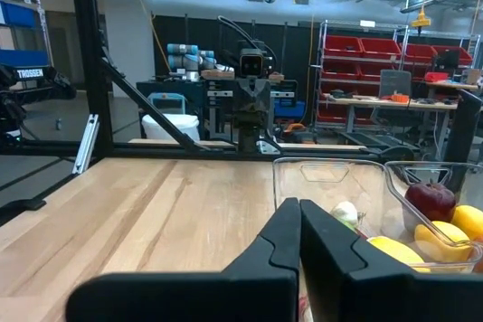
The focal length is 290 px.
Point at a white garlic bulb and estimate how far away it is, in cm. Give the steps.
Position in the image: (345, 212)
Edge pixels: (336, 206), (358, 217)
Apparent span = √((358 - 336)² + (217 - 206)²) = 25 px
Actual span ≈ 3.5 cm
Distance from the camera = focal length · actual span / apparent span = 290 · 3.5 / 25 = 40.6 cm
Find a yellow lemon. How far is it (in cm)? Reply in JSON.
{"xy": [471, 219], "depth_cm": 40.1}
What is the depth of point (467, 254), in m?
0.320
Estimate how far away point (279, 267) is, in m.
0.060
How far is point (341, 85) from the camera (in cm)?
385.6
